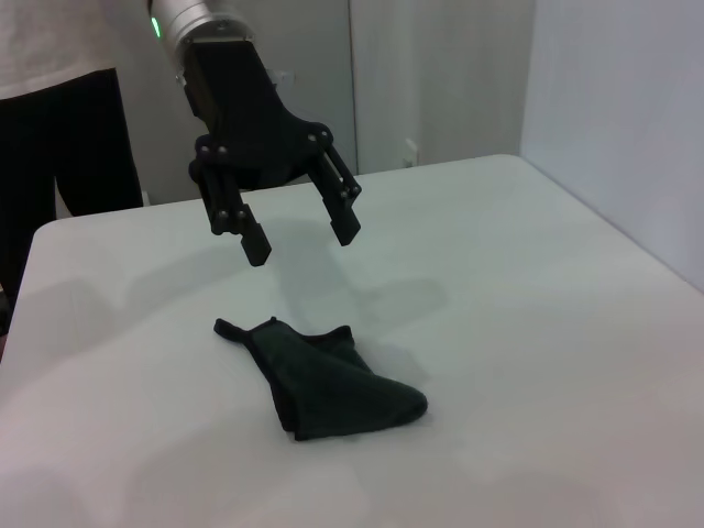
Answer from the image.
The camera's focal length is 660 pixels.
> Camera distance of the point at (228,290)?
about 619 millimetres
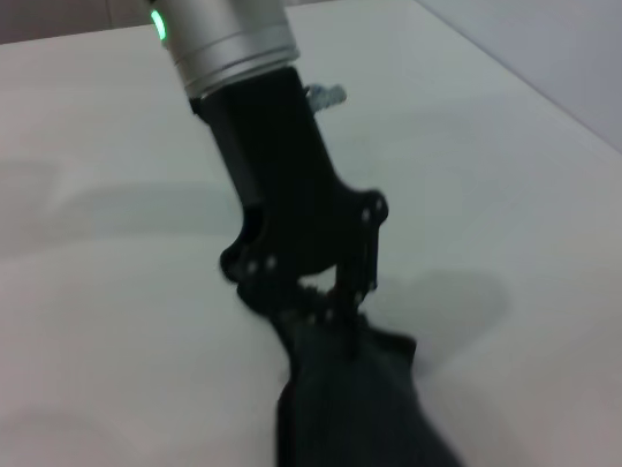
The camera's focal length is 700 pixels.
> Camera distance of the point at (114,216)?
about 505 millimetres
